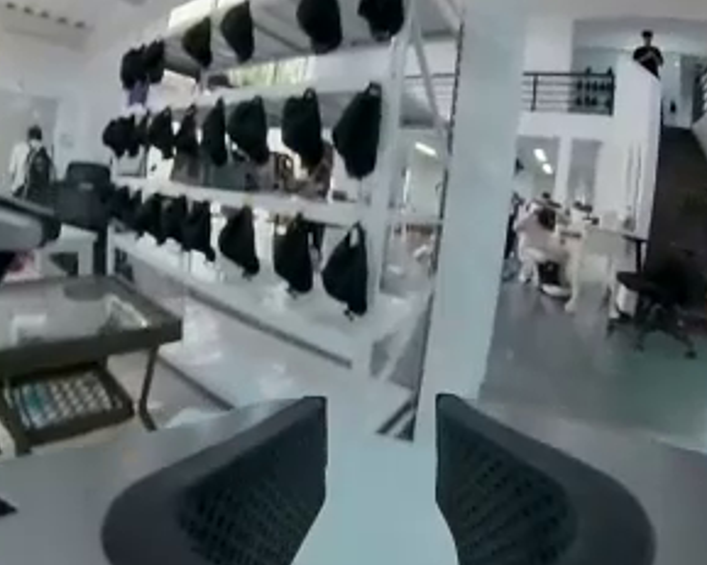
> Tell me the distance between the camera and the point at [118, 20].
3.13 meters
> Check whether the distance from the camera to the point at [556, 150] exceeds 10 meters. Answer yes or no.
no
> How far does the point at [568, 145] lie from the point of view of this shot?
5.43 meters
> does the point at [644, 152] exceed 4 meters in distance from the camera
Answer yes or no.
no
> The point at [160, 8] is how far from the camera?
2.67 meters
> I'm trying to tell which is farther from the camera, the point at [507, 311] or the point at [270, 47].
the point at [507, 311]
